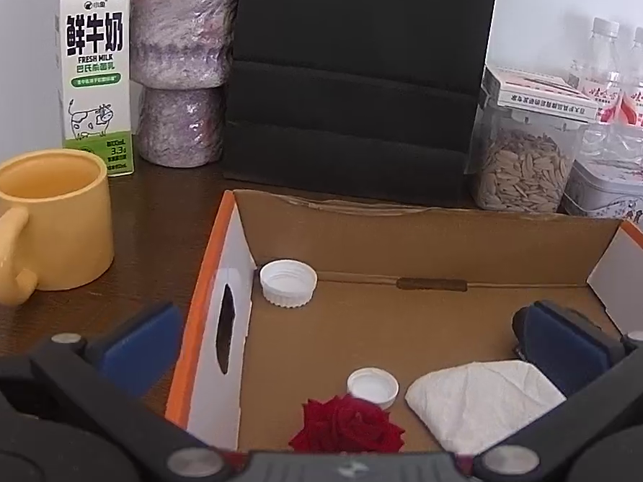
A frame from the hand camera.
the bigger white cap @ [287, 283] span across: 4 centimetres
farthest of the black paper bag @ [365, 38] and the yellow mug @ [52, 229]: the black paper bag
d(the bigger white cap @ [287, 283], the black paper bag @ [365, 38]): 26 centimetres
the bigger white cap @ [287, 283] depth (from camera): 38 centimetres
